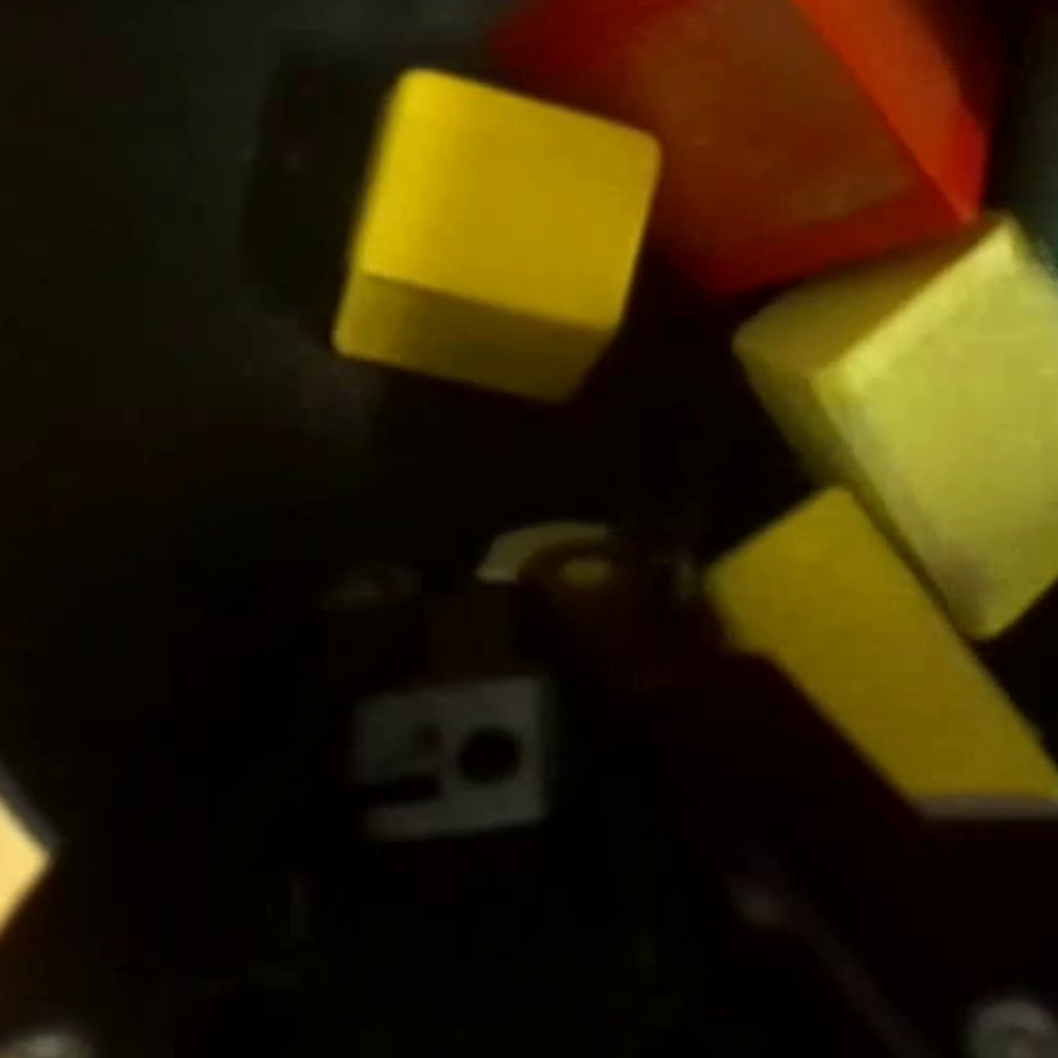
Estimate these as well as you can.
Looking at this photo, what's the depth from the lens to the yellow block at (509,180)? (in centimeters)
Somewhere near 12.4 centimeters.
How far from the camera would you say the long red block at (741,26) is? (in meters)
Around 0.122 meters.
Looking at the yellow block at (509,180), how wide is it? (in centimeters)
I'd say 2.5 centimeters.
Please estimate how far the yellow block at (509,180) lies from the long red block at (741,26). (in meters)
~0.024 meters
